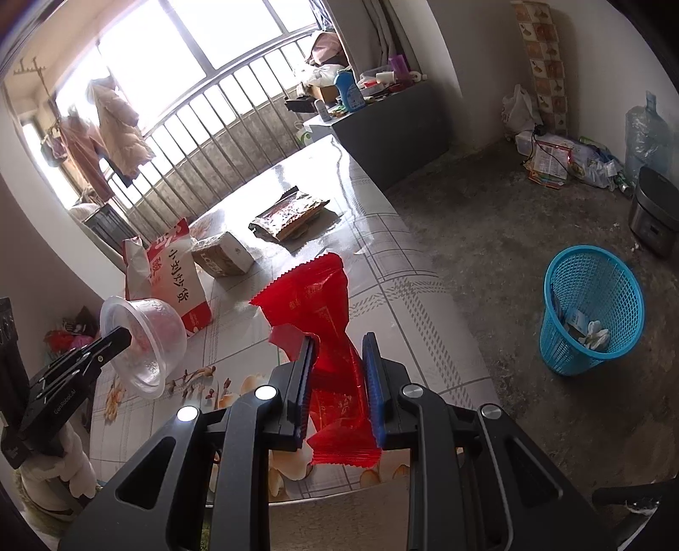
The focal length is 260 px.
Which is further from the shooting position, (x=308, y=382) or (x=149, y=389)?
(x=149, y=389)

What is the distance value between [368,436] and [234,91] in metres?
2.472

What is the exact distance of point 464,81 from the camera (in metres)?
0.833

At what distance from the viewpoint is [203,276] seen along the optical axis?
35.7 cm

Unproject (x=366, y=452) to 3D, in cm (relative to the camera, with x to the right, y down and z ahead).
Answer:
(1.2, 7.3, 9.2)

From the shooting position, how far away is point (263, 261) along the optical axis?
304 millimetres

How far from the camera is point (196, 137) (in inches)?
71.65

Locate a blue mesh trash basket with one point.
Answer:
(594, 310)

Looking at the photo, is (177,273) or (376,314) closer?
(376,314)

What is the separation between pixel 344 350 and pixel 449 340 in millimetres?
86

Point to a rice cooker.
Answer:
(654, 212)

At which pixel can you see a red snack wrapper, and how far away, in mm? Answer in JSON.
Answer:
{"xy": [316, 297], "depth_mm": 121}

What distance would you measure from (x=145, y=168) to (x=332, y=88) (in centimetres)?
183.6

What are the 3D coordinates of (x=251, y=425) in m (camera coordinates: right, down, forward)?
(-0.023, 0.039, 0.060)

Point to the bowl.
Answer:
(147, 339)

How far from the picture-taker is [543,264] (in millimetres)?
594

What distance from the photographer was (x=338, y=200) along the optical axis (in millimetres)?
318

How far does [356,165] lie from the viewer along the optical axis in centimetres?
37.9

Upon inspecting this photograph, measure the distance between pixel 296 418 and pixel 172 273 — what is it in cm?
30.9

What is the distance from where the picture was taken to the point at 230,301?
11.13 inches

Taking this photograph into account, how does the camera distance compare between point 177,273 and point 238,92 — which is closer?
point 177,273
